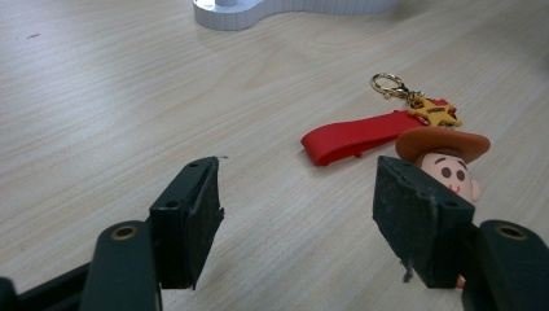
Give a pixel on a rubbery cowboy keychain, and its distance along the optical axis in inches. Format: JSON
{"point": [414, 139], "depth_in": 5}
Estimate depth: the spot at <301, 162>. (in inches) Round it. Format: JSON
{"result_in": 6}
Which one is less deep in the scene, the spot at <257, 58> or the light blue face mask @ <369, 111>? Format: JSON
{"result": null}
